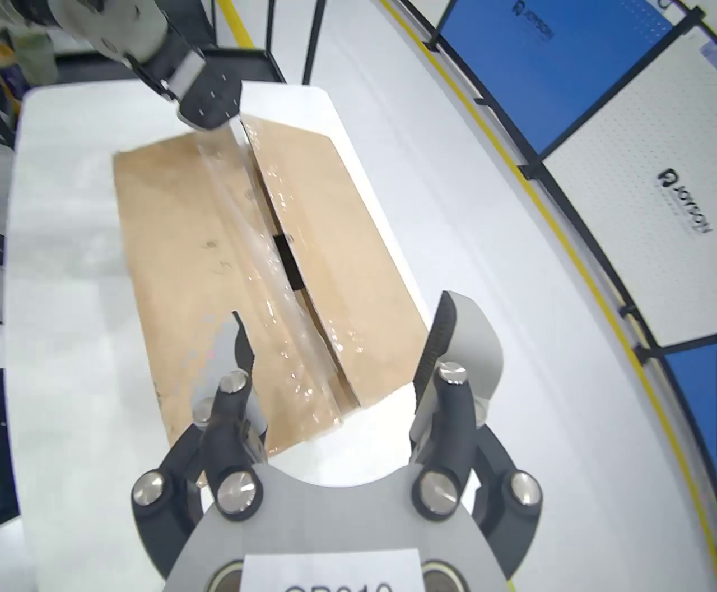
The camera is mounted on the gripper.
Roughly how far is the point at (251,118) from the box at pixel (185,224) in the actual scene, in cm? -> Looks like 14.0 cm.
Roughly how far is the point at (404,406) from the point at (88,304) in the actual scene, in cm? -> Looks like 45.5 cm.
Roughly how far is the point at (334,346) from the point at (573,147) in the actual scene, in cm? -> Looks like 245.4 cm.
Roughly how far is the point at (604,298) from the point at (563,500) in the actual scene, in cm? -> Looks like 132.4 cm.
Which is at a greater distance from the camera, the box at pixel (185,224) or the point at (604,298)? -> It would be the point at (604,298).
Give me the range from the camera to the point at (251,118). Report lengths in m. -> Around 0.277 m.
